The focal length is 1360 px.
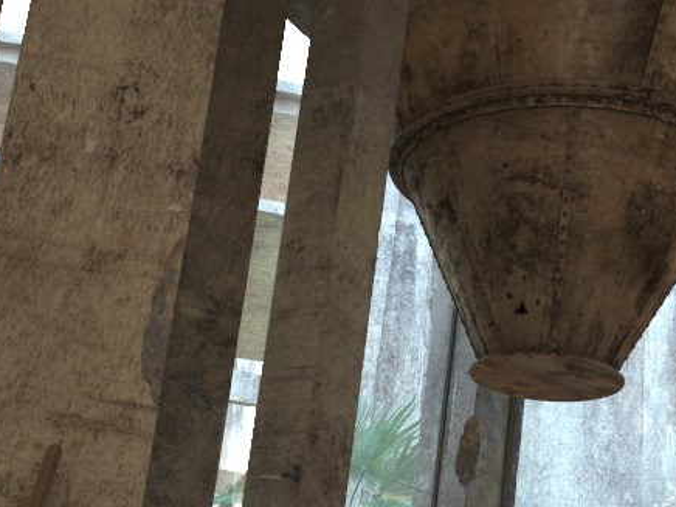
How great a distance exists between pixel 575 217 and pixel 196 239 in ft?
7.17

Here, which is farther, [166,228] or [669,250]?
[669,250]

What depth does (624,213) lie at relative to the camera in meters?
7.31

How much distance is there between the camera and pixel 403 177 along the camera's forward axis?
818 cm

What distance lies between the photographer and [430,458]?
4098 centimetres

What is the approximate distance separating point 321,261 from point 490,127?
184 centimetres

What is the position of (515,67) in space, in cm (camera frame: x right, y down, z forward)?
(89, -94, 733)

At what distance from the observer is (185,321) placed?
7.88 m

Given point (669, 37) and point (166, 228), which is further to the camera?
point (669, 37)

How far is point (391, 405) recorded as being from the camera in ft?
152

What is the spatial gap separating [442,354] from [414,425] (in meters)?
5.62

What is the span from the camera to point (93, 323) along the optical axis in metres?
4.12

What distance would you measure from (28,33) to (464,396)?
633 cm

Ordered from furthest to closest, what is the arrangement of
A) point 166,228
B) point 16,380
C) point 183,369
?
point 183,369 → point 166,228 → point 16,380

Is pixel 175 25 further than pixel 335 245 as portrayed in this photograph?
No

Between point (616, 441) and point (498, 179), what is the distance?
148 feet

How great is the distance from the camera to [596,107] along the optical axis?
725cm

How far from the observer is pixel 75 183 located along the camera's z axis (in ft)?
14.0

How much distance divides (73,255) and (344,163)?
6.88ft

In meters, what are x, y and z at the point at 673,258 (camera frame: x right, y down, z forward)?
(1.76, 0.04, 7.57)

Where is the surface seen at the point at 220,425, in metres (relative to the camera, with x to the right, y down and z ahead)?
(-0.66, 0.97, 7.69)

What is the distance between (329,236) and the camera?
5952 millimetres

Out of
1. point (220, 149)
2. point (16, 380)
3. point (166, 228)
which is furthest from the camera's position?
point (220, 149)
